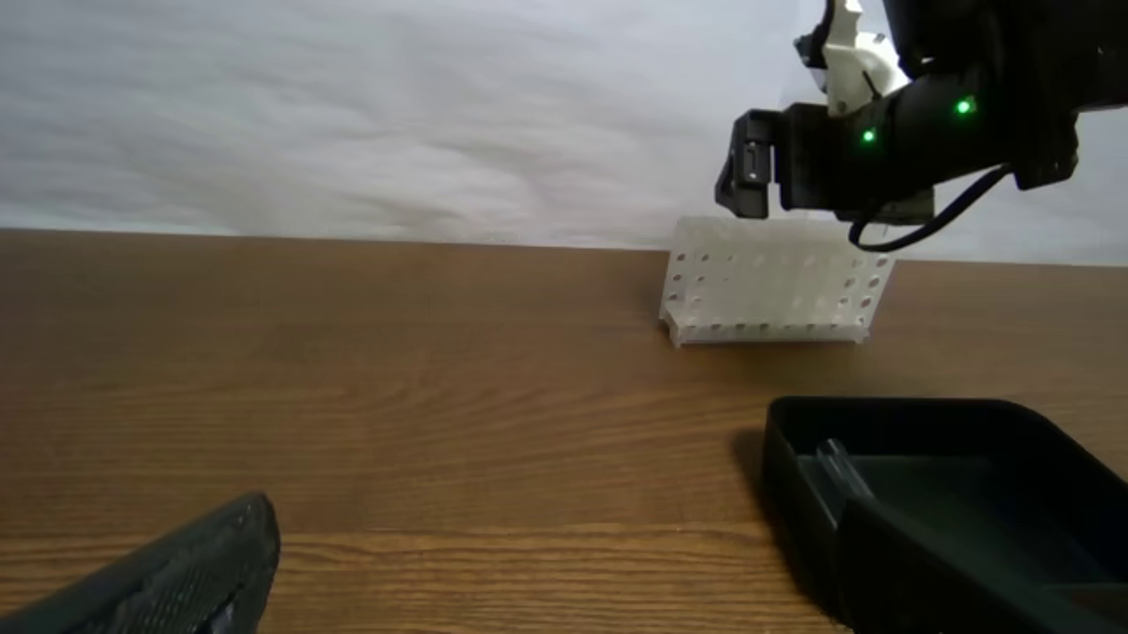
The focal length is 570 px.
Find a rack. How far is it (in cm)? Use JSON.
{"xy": [776, 291], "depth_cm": 46.6}
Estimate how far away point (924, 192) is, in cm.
30.7
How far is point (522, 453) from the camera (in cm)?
35.7
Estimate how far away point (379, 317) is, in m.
0.484
